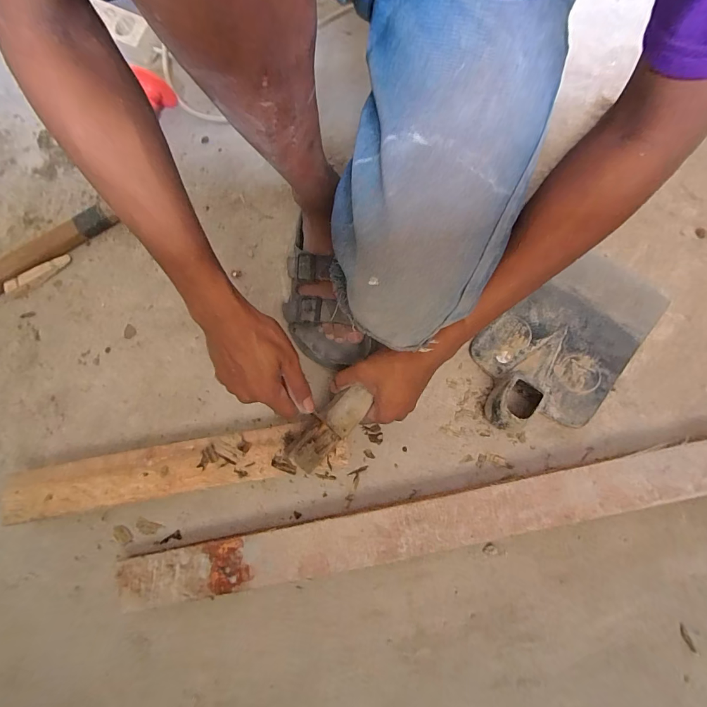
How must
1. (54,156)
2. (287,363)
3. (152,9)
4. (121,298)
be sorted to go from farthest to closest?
(54,156)
(121,298)
(287,363)
(152,9)

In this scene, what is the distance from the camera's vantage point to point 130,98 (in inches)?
11.35

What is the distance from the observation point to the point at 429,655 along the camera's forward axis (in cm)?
39.2

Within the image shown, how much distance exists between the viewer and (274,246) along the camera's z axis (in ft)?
1.788

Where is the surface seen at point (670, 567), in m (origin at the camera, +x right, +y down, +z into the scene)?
(0.360, 0.243, 0.404)

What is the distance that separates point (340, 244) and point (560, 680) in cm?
50.9

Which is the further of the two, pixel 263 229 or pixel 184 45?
pixel 263 229

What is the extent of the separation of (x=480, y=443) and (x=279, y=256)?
0.390 m

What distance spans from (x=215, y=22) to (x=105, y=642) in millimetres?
578

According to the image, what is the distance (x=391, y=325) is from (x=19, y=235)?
637mm

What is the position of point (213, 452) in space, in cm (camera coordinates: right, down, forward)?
(-16.7, 11.7, 42.3)

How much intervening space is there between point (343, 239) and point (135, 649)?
498mm

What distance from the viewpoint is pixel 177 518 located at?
0.444 meters

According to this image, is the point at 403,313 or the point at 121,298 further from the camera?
the point at 121,298

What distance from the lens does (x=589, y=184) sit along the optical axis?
27.3cm

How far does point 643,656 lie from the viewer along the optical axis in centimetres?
38.9

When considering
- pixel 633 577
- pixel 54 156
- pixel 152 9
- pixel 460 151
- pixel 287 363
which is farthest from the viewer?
pixel 54 156

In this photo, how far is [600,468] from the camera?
0.404 m

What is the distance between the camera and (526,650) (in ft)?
1.279

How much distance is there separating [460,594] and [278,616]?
211 millimetres

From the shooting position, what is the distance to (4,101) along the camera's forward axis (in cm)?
64.0

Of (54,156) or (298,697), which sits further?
(54,156)

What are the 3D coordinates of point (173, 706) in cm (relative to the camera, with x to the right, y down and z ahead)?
(-19.2, 37.7, 38.1)
